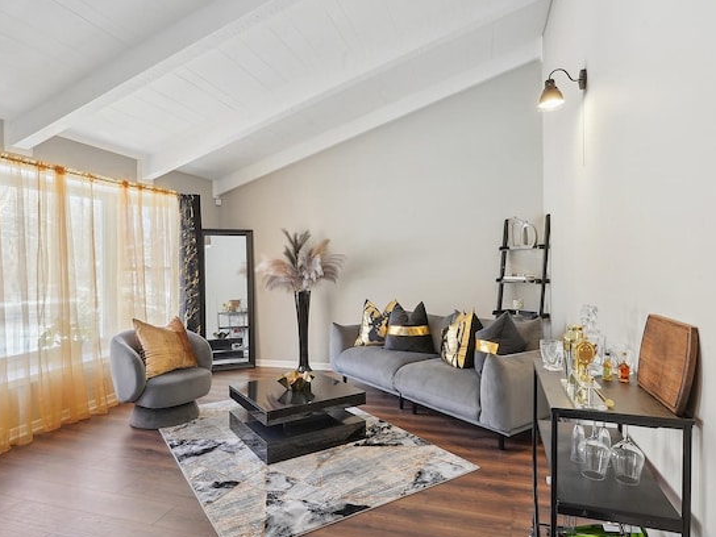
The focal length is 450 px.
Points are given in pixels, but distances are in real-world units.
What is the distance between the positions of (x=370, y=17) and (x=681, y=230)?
8.47ft

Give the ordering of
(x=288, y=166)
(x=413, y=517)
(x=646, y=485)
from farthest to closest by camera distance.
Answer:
(x=288, y=166)
(x=413, y=517)
(x=646, y=485)

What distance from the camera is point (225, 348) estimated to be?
5861 mm

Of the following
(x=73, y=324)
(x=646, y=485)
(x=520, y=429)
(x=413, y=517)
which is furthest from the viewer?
(x=73, y=324)

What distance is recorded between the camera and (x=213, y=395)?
469cm

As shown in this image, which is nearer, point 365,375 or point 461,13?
point 461,13

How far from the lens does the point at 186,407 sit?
3.87 meters

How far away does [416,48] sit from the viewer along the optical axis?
11.7ft

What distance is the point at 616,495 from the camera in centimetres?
140

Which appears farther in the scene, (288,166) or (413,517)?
(288,166)

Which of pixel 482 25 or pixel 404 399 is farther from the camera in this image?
pixel 404 399

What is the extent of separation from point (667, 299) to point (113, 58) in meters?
3.34

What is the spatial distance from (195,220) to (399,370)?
3.10 m

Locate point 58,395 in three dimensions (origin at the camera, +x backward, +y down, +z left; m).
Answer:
(-3.76, 1.08, 2.55)

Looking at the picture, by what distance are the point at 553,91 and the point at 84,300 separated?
408cm

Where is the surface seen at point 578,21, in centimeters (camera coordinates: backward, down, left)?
(-273, -148, -132)

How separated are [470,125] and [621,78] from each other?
3.06 metres

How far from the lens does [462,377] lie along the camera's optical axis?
11.7ft

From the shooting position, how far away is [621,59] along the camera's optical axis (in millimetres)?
1882

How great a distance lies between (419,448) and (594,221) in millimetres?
1941

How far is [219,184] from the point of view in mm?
6088

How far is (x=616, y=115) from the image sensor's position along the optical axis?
6.47 feet

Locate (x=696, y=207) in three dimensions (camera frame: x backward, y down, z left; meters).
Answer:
(-1.27, -0.17, -0.94)
